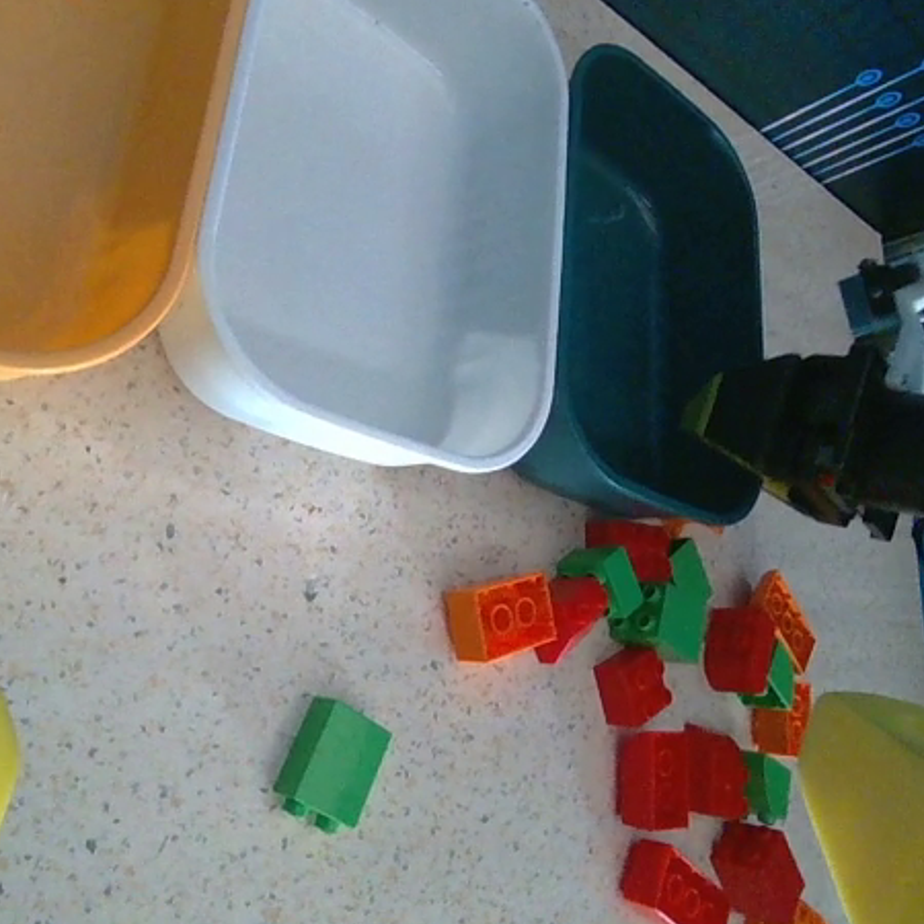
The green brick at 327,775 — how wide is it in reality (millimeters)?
About 35 millimeters across.

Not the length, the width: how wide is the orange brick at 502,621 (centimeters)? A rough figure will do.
My estimate is 3 centimeters.

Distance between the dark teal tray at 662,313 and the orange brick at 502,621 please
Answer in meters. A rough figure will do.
Somewhere around 0.24 meters.

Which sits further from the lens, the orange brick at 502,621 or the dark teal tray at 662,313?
Farther: the dark teal tray

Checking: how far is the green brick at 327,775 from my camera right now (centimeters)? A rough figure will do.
The camera is 30 centimeters from the green brick at 327,775.

